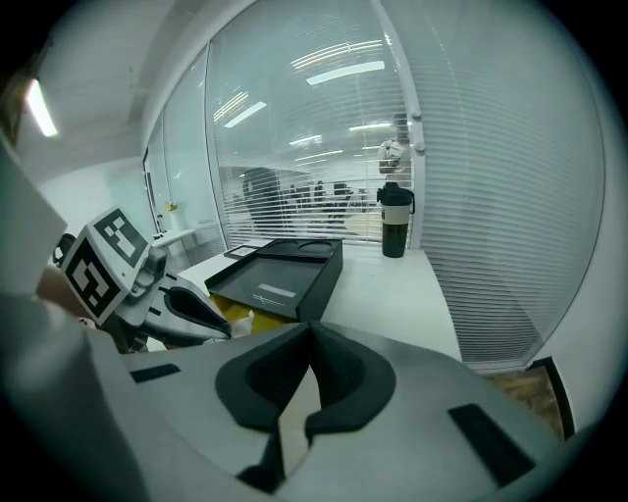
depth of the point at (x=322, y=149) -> 0.477 m
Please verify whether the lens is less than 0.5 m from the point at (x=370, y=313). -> yes
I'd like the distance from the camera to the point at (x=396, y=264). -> 0.374 m
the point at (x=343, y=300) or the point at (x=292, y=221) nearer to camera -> the point at (x=343, y=300)
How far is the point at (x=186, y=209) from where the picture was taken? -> 1.081 m
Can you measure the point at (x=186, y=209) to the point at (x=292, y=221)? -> 1.172 m
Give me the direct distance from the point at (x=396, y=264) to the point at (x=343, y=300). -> 0.204 m
